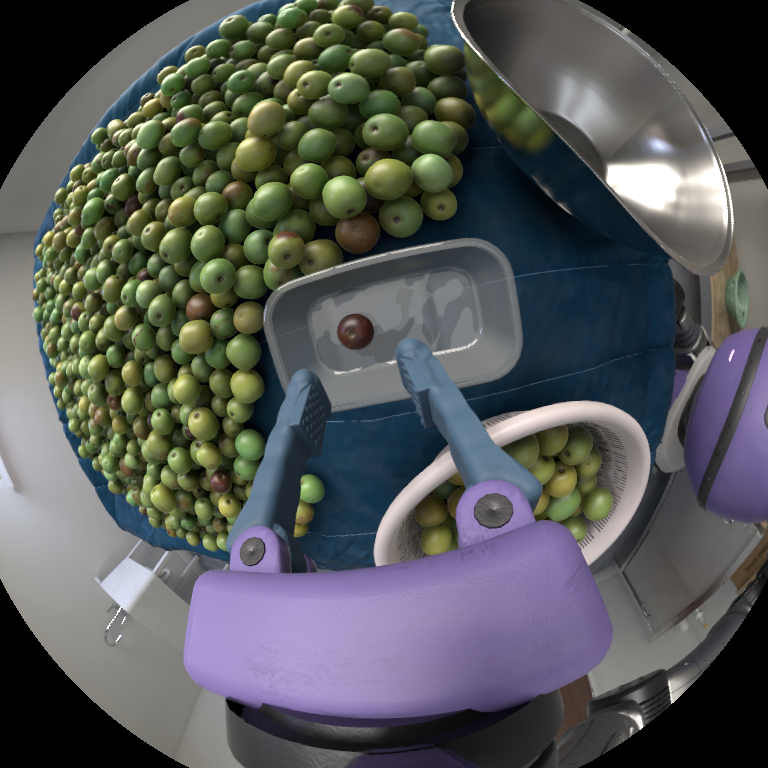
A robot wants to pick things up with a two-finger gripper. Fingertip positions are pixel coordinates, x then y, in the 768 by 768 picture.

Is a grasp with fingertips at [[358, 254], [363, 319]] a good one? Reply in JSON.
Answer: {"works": false, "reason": "finger_hits_object"}

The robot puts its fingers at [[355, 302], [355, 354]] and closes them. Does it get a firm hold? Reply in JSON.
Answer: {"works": true}

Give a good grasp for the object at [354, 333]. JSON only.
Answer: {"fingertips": [[341, 303], [376, 353]]}

